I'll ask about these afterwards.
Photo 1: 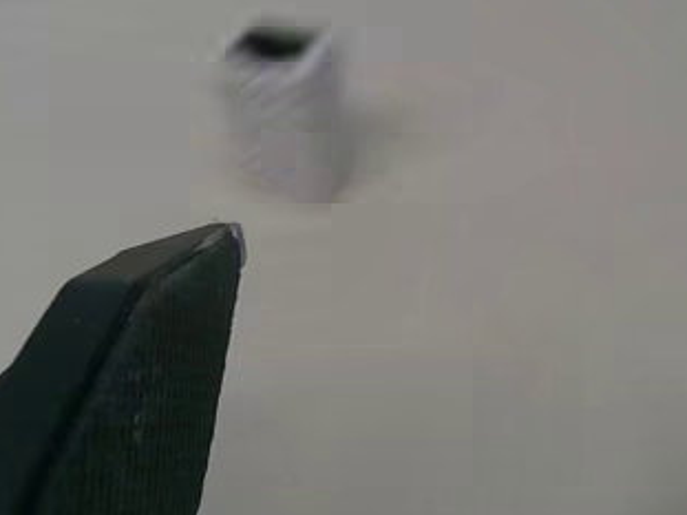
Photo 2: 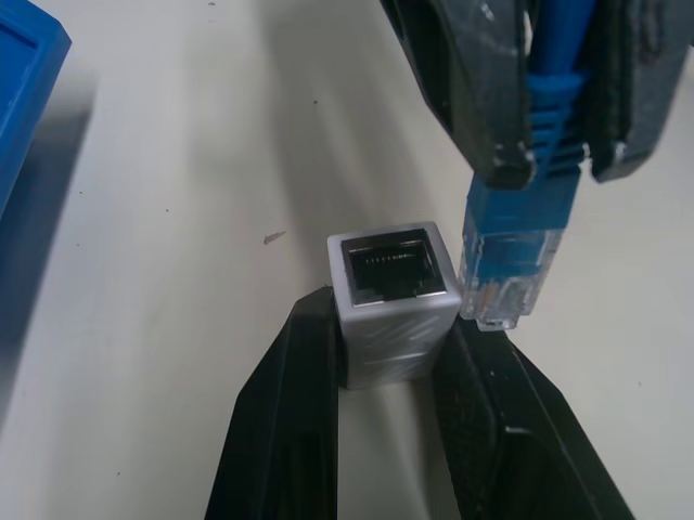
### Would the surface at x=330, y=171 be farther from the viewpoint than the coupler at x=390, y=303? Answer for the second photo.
yes

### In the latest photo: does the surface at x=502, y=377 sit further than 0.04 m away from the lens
yes

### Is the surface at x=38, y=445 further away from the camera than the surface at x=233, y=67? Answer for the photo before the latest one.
no

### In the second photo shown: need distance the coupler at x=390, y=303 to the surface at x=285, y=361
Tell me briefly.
Best guess: 0.020 m.

